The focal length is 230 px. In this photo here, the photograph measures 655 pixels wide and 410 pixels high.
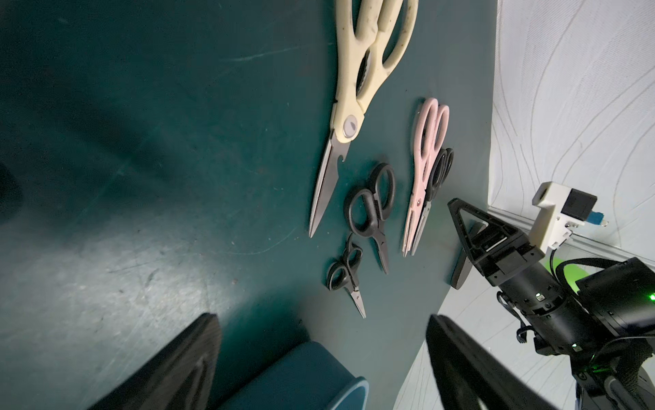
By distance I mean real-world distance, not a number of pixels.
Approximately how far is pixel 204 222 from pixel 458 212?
0.309m

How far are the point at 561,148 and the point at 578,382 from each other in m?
0.422

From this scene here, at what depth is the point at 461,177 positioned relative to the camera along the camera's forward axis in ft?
1.435

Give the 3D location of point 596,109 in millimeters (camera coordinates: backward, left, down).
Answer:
(-381, -454, -141)

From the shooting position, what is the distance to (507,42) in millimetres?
359

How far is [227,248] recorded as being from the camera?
0.141 meters

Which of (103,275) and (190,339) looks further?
(103,275)

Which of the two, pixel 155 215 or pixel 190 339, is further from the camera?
pixel 155 215

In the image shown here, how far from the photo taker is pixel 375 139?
211mm

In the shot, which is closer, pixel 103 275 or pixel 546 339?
pixel 103 275

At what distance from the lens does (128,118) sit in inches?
3.61

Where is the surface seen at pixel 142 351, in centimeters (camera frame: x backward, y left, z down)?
(-12.6, 10.0, 7.8)

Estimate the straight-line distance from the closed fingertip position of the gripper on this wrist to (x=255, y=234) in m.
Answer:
0.079

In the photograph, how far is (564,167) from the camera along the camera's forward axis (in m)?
0.511

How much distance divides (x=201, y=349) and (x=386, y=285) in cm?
30.9

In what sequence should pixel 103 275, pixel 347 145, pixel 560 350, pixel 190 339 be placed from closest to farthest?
pixel 190 339, pixel 103 275, pixel 347 145, pixel 560 350

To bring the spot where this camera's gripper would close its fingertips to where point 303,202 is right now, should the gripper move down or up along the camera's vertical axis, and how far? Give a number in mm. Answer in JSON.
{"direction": "up", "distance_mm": 49}

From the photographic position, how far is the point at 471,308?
2.386 feet

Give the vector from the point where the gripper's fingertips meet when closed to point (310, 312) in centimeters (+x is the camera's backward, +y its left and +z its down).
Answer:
(-13.2, 1.4, 5.4)

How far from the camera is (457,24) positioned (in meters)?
0.248

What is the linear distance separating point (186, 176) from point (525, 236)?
0.348 m

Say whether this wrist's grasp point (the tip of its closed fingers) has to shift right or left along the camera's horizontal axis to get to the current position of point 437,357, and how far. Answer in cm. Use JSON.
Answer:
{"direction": "right", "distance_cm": 4.4}

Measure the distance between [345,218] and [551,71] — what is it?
0.427 meters

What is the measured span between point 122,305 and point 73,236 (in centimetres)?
4.0

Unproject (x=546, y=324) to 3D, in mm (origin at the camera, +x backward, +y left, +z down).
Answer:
(-260, -253, 133)

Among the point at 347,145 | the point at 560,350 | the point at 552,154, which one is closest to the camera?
the point at 347,145

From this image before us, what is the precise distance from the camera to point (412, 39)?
0.659 ft
